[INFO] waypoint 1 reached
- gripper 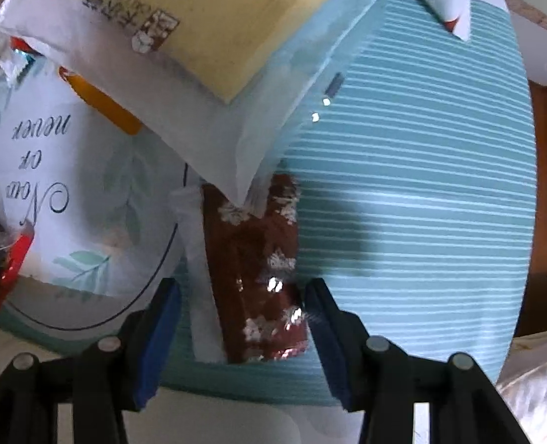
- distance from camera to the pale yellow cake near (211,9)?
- 82 millimetres
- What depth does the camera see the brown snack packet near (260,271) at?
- 114 millimetres
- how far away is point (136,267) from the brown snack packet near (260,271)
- 63 millimetres
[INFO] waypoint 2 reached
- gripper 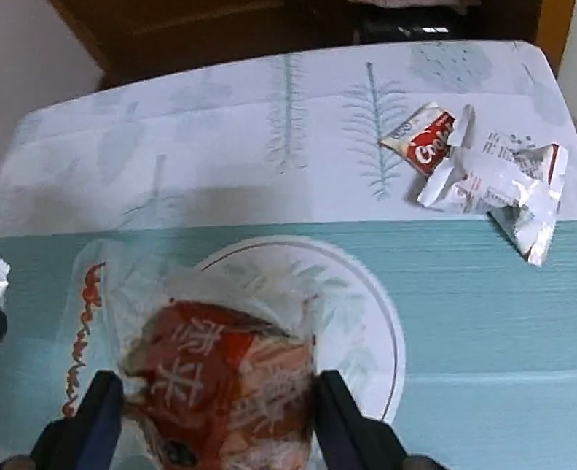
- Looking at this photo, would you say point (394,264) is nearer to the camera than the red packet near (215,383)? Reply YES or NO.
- NO
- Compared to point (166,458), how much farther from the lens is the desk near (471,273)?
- 218 millimetres
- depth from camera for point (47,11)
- 1162 millimetres
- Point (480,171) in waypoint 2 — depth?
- 296 millimetres
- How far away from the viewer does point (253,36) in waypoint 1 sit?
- 90 millimetres
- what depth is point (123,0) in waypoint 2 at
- 1223 millimetres
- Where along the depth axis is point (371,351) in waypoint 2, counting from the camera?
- 310 millimetres
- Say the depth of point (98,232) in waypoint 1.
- 132 millimetres
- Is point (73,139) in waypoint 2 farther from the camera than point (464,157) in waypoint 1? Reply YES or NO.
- YES
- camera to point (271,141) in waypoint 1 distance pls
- 105 millimetres
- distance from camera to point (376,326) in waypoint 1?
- 131 millimetres
